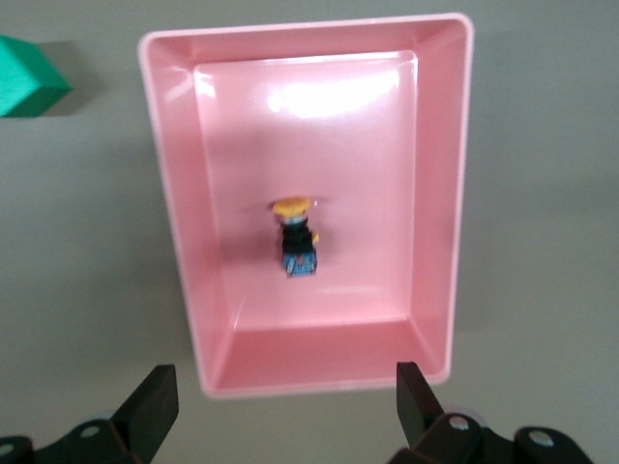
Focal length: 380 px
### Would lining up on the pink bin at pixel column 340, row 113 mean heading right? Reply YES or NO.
YES.

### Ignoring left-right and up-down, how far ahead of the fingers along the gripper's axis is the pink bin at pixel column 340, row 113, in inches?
Along the tool axis, the pink bin at pixel column 340, row 113 sits beyond the tool tip by 9.0 in.

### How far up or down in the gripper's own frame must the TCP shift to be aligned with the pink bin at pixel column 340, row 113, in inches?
The TCP, moving up or down in the gripper frame to center on the pink bin at pixel column 340, row 113, needs to go 6.1 in up.

